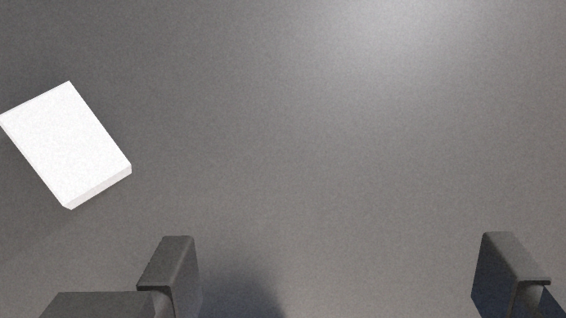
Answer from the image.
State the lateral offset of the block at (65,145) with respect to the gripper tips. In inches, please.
left by 4.1
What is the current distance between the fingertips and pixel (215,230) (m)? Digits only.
0.126
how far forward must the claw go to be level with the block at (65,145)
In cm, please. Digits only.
8.0
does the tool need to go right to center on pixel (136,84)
No
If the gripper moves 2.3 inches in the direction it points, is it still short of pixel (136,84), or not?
Yes
